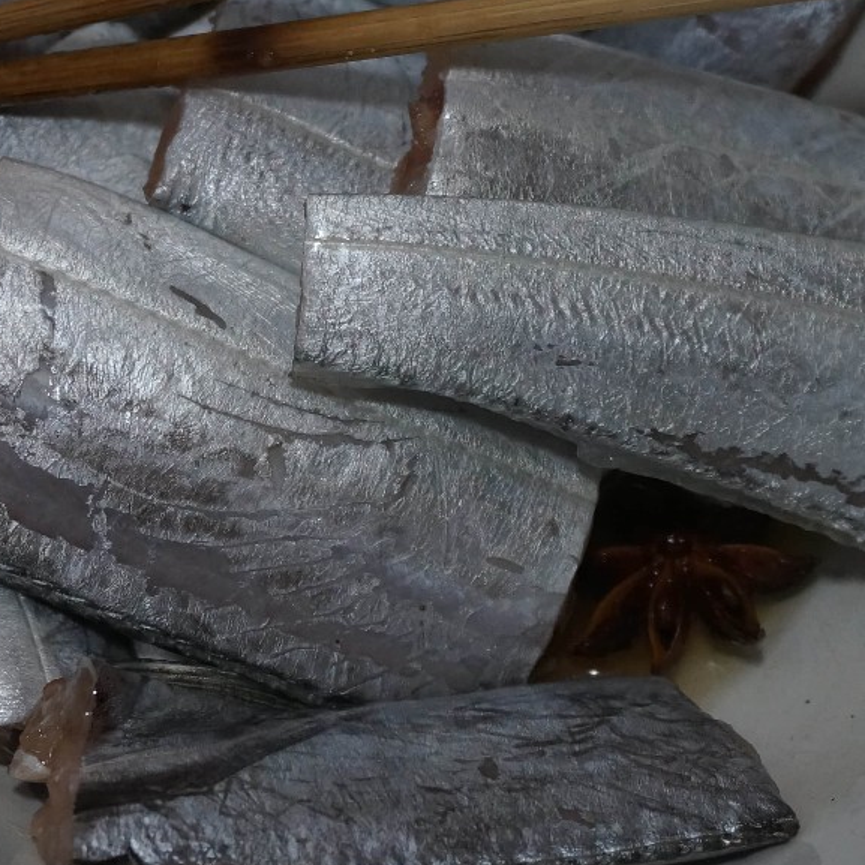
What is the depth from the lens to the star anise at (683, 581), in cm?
33.9
